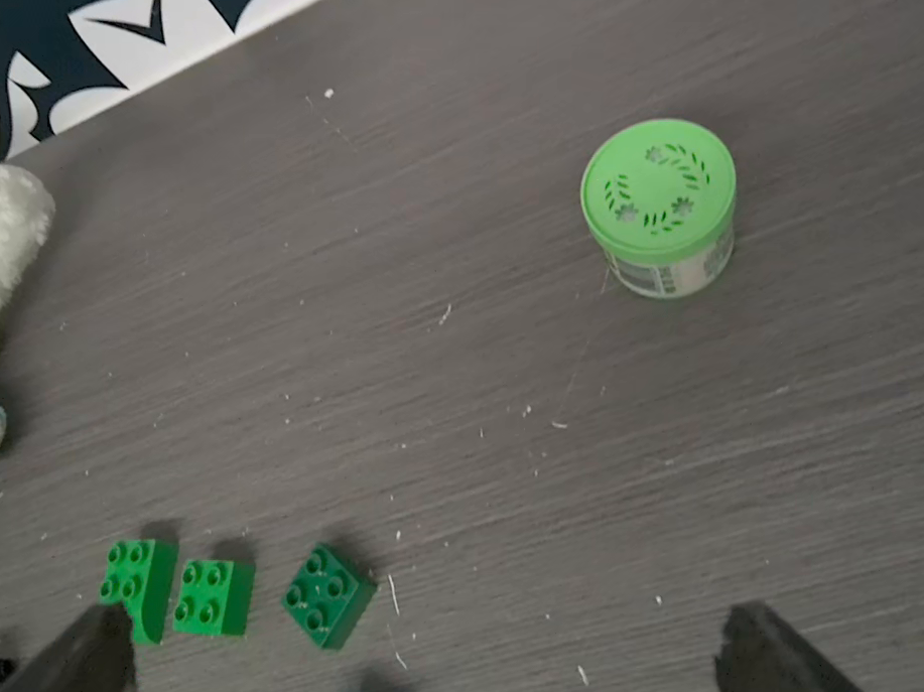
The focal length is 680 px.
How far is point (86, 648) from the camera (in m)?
0.084
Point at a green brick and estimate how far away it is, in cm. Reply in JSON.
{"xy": [323, 599], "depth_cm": 31.9}
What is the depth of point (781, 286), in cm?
31.4
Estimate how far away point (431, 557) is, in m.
0.326
